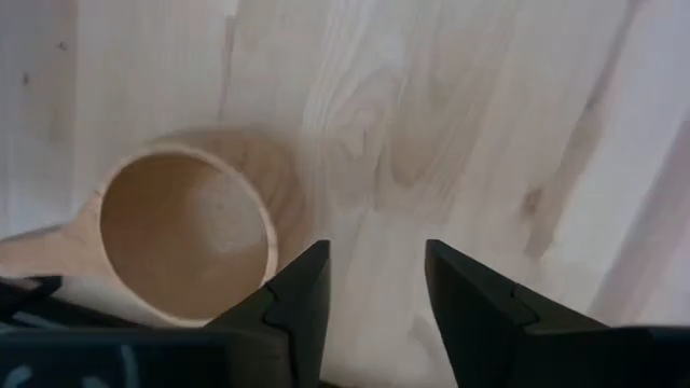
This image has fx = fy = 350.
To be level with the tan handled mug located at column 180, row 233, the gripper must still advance 8.1 centimetres.
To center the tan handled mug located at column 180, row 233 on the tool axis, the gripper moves 10.5 centimetres left and 3.1 centimetres down.
